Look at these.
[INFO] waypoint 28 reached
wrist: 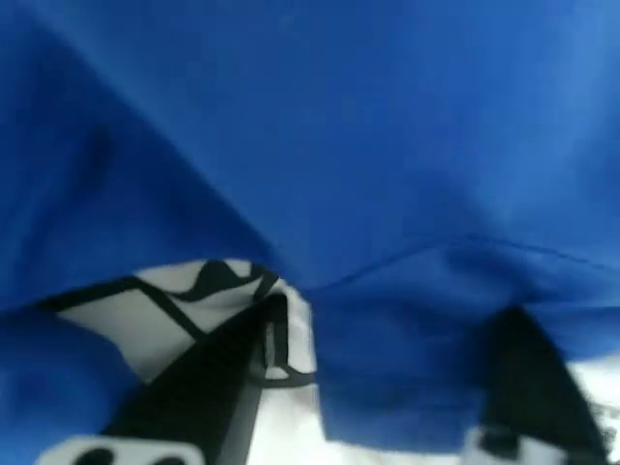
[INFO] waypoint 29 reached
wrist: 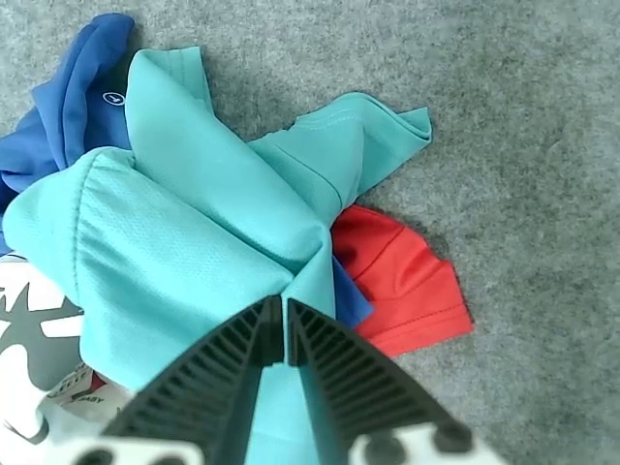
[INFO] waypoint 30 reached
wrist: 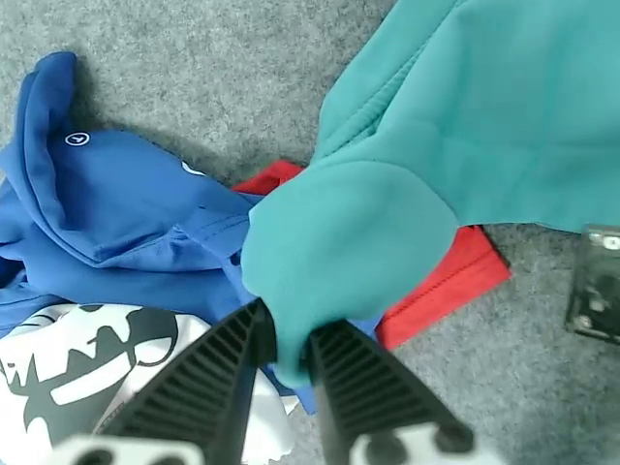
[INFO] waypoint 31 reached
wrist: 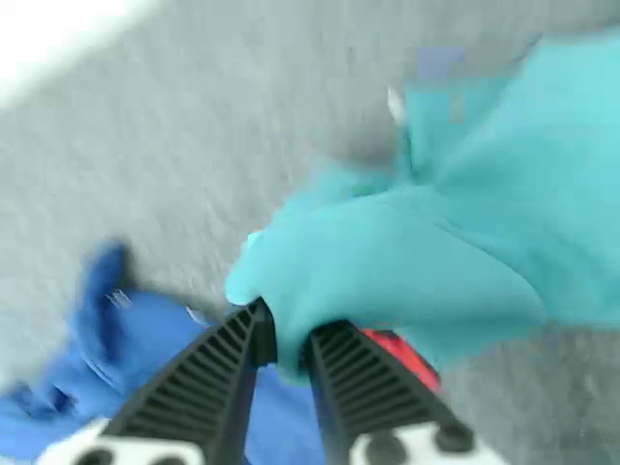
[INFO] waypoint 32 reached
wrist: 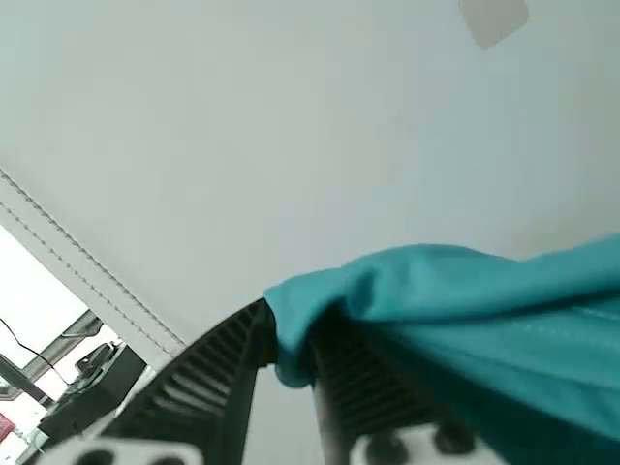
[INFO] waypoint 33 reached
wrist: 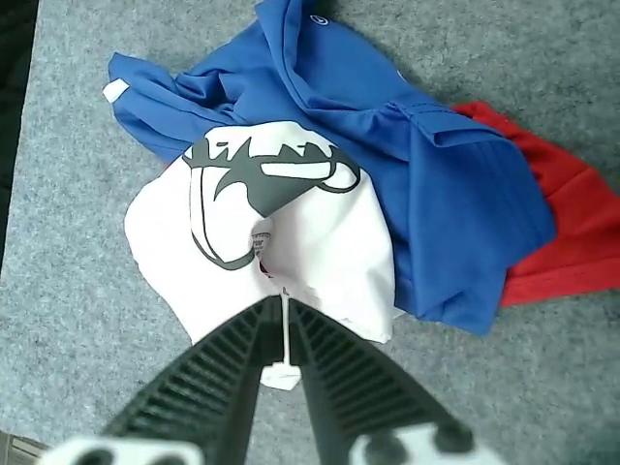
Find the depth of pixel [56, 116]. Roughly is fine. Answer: Around 38 centimetres
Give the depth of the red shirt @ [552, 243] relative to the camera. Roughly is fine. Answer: Around 25 centimetres
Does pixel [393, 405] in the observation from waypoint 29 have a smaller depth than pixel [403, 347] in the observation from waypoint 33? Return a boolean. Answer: True
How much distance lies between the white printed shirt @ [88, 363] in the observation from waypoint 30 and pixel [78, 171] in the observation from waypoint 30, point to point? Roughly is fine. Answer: Around 11 centimetres
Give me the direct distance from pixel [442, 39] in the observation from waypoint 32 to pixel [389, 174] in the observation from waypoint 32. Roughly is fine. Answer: Around 17 centimetres
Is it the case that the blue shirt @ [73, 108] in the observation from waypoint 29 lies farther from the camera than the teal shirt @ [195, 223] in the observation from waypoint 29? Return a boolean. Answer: True
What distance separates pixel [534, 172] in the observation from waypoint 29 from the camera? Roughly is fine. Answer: Around 25 centimetres
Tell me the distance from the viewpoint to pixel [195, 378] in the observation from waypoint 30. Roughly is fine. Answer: Around 9 centimetres
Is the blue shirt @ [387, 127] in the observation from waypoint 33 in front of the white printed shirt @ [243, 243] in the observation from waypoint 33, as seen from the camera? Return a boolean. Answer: False
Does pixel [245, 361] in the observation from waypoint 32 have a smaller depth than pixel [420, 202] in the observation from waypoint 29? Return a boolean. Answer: True
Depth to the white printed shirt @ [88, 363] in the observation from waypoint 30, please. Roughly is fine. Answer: Around 17 centimetres
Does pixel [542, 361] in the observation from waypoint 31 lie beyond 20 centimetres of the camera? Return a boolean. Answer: True
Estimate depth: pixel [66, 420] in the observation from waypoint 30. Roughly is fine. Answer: Around 16 centimetres
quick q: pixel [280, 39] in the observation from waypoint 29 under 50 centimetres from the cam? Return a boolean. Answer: True
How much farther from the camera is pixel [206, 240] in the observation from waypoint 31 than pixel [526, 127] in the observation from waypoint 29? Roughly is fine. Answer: 11 centimetres
